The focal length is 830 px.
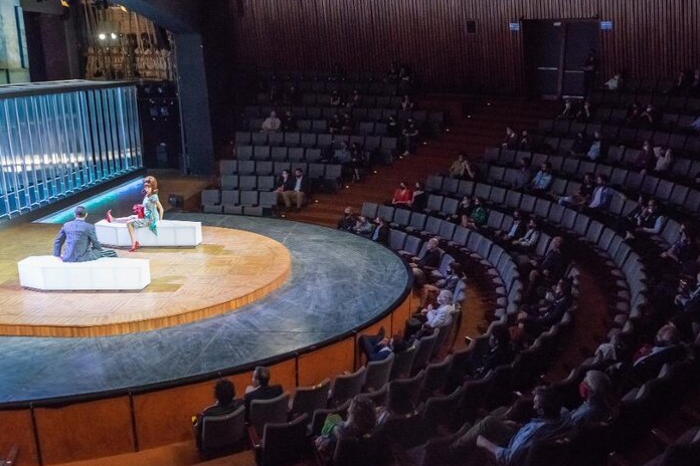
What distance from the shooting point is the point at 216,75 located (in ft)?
52.1

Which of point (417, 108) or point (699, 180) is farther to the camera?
point (417, 108)

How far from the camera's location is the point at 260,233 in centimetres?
1066

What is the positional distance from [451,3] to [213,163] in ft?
17.6

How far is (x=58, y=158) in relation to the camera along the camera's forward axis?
1243 cm

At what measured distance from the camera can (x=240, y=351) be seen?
22.0 ft

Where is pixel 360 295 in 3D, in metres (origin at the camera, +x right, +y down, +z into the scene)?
(0.10, 0.61, 8.08)

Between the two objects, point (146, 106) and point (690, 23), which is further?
point (146, 106)

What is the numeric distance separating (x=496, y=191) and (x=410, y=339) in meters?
4.46

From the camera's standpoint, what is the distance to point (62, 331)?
7135 mm

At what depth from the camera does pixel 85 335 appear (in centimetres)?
713

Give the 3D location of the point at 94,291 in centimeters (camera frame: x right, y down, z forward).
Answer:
(-242, 56, 807)

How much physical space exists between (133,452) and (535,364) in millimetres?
2875

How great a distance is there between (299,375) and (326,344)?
1.10ft

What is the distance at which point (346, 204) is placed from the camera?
12811 mm

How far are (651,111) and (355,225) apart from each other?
431cm

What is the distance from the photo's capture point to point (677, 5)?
13.1 meters

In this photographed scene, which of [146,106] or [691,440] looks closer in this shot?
[691,440]

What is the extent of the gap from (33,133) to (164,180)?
12.3ft

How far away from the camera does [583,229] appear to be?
898 cm

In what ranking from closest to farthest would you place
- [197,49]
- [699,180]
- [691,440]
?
[691,440], [699,180], [197,49]

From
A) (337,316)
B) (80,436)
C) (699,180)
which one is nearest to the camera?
(80,436)

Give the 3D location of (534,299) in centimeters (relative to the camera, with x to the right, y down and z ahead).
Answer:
(164, 59, 732)
